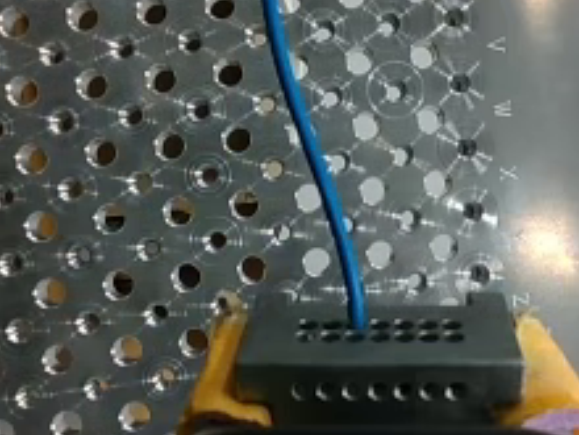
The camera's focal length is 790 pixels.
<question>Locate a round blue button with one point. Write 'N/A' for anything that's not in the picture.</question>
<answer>N/A</answer>
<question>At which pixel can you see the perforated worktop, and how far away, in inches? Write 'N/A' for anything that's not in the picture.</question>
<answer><3, 162>, 9.6 inches</answer>
